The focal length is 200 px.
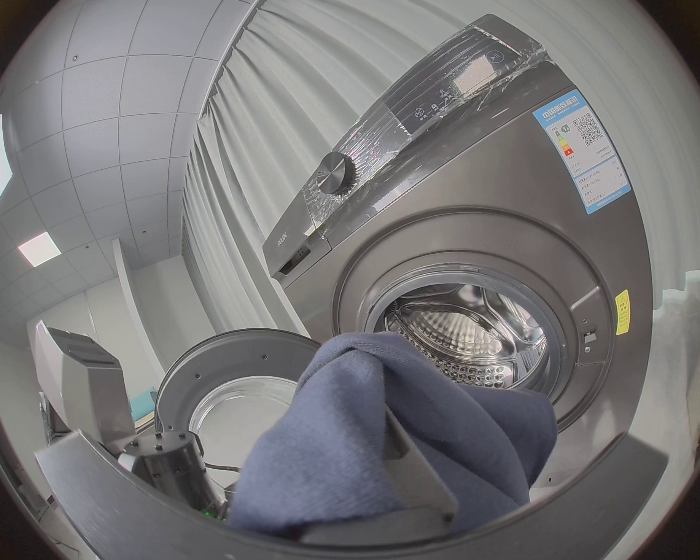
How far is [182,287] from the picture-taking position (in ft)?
10.425

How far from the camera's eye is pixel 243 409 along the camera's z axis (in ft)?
0.927

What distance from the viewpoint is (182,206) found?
2354mm

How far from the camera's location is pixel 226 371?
29.3 centimetres

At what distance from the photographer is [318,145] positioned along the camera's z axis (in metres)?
0.840

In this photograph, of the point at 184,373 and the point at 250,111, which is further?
the point at 250,111

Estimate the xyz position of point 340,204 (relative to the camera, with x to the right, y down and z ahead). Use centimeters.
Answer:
(-1.3, -10.5, 26.4)

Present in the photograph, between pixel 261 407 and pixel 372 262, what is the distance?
1.033 ft

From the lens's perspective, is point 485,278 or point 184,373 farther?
point 184,373

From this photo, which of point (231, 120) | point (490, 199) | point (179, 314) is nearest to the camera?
point (490, 199)

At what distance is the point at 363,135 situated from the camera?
216 millimetres

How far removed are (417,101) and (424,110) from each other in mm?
15

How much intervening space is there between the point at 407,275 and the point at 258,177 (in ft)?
4.212

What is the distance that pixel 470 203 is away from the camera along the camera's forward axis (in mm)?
181

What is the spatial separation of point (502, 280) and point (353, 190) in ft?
0.694

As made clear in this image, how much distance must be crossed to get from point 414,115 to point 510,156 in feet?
0.356

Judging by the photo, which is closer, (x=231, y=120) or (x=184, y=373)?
(x=184, y=373)

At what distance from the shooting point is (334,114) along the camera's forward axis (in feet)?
2.422

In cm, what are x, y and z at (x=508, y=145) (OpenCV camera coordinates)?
(15.2, -12.9, 13.4)

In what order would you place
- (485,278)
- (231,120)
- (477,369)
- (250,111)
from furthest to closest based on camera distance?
(231,120) > (250,111) > (477,369) > (485,278)

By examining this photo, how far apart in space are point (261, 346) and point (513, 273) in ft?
1.278

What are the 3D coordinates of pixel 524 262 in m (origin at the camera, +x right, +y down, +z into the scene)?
(0.190, -0.019, 0.172)

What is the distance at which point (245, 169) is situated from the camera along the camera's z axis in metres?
1.190
